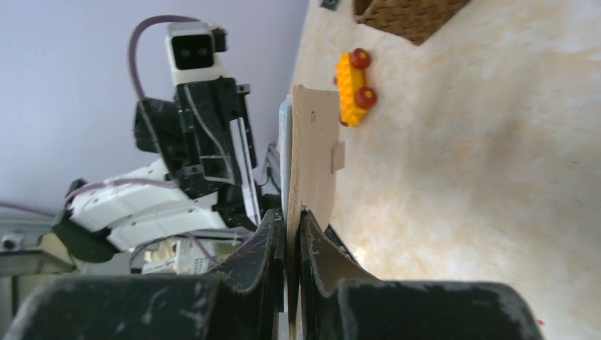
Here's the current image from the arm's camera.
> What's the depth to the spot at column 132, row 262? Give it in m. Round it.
approximately 0.81 m
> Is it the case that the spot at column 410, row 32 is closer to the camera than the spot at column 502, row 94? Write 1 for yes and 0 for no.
0
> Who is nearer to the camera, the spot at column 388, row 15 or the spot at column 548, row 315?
the spot at column 548, row 315
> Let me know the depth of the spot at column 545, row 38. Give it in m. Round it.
approximately 0.21 m
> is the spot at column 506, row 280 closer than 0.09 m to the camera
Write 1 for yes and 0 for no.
0
